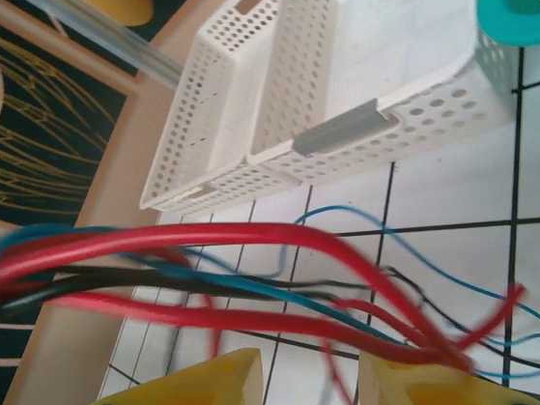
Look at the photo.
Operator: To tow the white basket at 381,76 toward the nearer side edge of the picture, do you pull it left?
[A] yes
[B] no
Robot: B
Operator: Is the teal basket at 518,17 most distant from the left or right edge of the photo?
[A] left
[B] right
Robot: A
